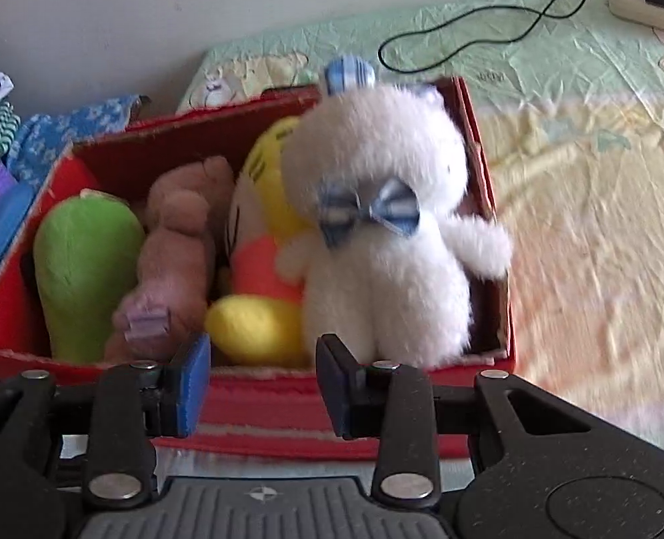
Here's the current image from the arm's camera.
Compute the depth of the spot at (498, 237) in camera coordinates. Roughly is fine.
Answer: 19 cm
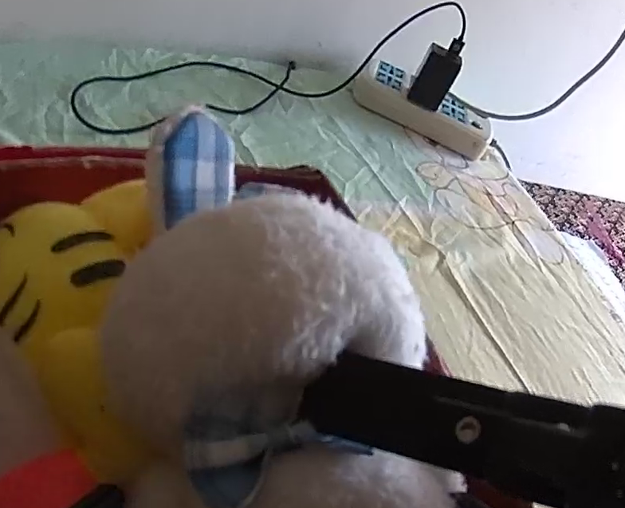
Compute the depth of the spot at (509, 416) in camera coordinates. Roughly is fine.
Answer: 9 cm
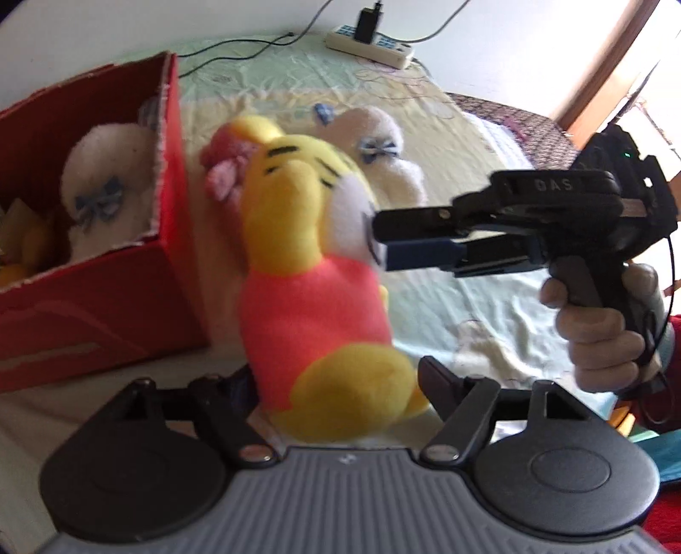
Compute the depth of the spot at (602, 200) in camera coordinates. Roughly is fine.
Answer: 10 cm
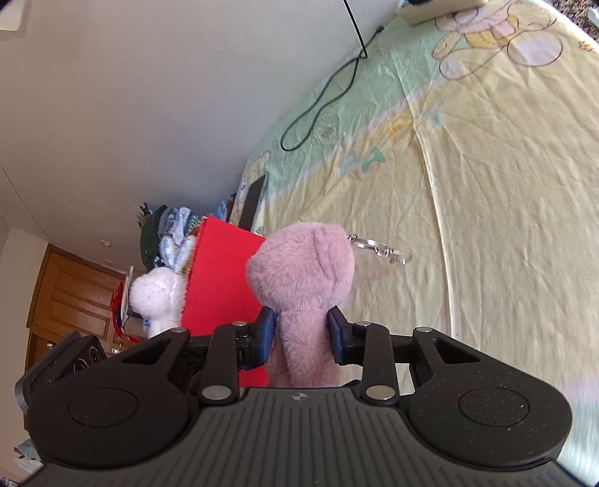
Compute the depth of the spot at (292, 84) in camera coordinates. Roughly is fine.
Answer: 55 cm
